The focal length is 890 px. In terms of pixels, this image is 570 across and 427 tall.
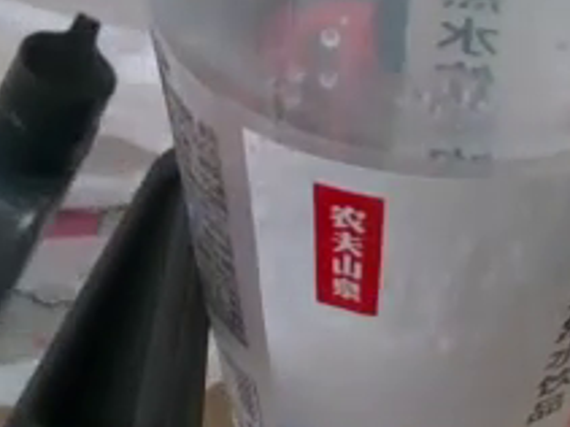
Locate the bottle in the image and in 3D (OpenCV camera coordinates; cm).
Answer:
[447,133], at (1.3, -0.7, 7.1)

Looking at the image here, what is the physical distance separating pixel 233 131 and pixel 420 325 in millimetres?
28

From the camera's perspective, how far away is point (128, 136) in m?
0.443

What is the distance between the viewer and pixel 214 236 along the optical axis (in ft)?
0.308

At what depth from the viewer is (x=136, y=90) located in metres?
0.436

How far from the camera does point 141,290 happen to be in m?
0.101

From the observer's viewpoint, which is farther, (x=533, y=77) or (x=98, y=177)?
(x=98, y=177)

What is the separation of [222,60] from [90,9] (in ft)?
1.172

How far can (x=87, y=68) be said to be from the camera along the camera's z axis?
0.952 ft

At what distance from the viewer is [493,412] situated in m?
0.101

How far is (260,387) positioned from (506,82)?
0.055 metres

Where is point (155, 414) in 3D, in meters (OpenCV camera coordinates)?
(-0.012, 0.019, 0.086)

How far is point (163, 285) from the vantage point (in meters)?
0.101

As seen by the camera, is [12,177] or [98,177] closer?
[12,177]

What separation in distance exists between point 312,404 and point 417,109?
4.6cm

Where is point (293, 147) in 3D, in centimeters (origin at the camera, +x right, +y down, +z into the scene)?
(0.1, -0.6, 7.5)

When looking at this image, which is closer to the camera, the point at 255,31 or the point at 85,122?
the point at 255,31

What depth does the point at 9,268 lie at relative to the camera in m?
0.305
